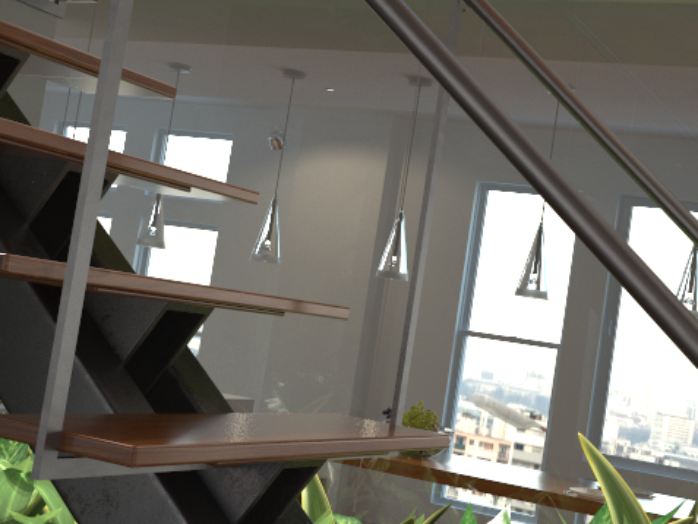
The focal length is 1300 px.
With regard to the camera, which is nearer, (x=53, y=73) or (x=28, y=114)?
(x=53, y=73)

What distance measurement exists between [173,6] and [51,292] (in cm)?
255

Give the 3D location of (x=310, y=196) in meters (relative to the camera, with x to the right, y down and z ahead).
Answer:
(-0.11, -0.19, 3.79)

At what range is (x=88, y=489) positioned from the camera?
160 centimetres

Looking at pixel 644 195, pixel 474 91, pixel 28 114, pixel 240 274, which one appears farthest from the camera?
pixel 28 114

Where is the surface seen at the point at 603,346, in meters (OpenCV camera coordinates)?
(0.66, 0.22, 3.33)

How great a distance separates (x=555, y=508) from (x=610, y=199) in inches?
32.0

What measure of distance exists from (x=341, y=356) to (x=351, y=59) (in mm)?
863

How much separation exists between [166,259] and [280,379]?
21.7 inches

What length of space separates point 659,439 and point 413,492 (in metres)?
0.70

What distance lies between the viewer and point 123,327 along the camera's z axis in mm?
1696

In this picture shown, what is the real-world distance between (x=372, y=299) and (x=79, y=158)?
6.41ft

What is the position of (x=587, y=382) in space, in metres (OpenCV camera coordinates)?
(0.62, 0.31, 3.34)

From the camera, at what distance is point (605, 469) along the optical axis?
2802 mm

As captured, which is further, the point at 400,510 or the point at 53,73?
the point at 400,510

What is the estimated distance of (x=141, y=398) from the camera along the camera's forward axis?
166 centimetres

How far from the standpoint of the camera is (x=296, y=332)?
3.76 m

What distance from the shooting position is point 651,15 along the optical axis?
11.0ft

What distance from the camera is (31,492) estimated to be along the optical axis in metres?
2.77

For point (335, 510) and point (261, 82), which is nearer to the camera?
point (335, 510)

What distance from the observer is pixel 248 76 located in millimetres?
3934

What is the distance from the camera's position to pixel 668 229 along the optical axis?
10.8 feet

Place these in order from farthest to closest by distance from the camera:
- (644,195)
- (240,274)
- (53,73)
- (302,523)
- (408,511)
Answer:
(240,274) → (408,511) → (644,195) → (53,73) → (302,523)
